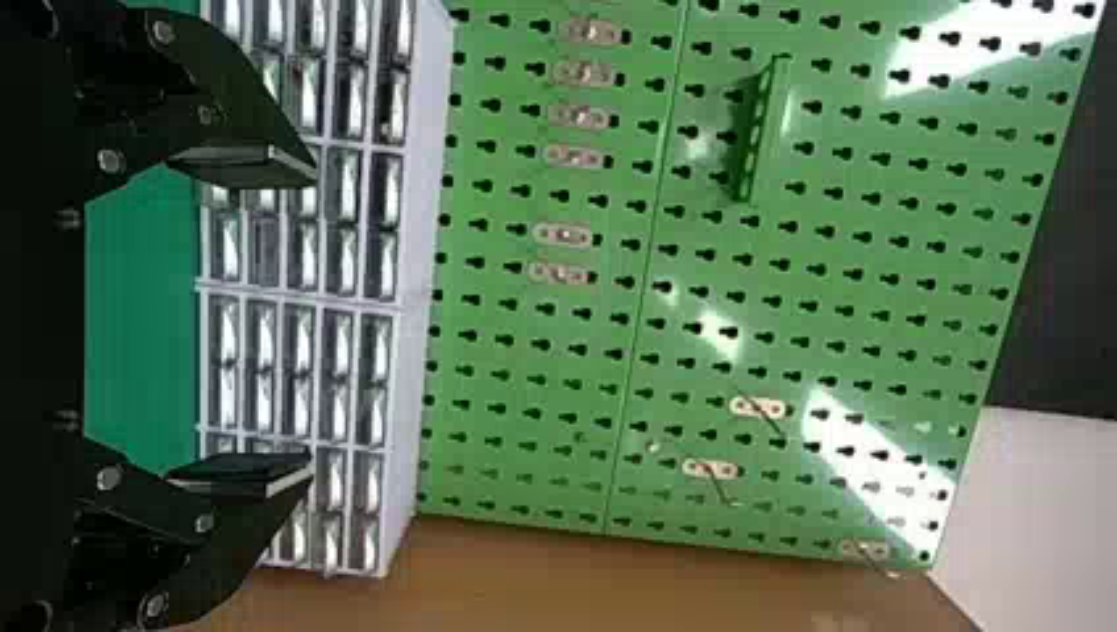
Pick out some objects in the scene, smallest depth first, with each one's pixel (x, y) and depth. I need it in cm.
green metal bracket: [770, 109], 67.5 cm
green metal pegboard: [715, 272], 77.4 cm

